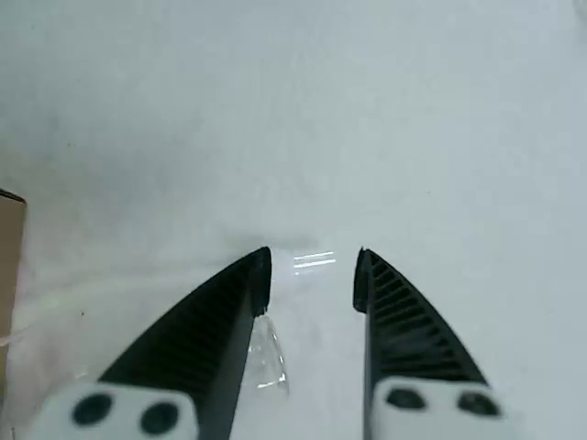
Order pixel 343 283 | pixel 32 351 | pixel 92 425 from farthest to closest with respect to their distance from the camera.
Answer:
pixel 343 283 > pixel 32 351 > pixel 92 425

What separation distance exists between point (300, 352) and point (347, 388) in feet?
0.106

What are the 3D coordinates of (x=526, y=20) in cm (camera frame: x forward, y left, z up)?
(28.8, -15.6, 13.9)

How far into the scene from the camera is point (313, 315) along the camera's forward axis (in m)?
0.219

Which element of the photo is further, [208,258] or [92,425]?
[208,258]

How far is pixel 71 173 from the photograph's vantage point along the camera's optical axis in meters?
0.194

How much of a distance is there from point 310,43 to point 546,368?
24.3 cm

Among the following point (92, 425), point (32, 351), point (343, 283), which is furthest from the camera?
point (343, 283)

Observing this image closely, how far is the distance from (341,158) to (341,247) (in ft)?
0.167

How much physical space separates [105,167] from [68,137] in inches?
0.84

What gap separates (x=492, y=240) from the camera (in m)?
0.257

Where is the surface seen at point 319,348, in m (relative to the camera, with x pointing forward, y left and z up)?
(0.218, -0.010, -0.068)

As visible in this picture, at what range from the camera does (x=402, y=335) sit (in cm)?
9.7

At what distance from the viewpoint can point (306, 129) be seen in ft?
0.759

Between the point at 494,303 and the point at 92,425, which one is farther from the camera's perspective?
the point at 494,303

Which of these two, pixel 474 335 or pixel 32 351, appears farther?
pixel 474 335

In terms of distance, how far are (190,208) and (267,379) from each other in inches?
3.71

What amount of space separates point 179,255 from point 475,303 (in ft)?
0.568

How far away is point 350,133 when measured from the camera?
239mm

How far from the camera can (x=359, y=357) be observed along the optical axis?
8.77 inches

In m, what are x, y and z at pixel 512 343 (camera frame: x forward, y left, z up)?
(0.251, -0.127, -0.074)

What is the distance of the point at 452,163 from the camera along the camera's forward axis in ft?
0.839

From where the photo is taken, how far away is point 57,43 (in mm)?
200
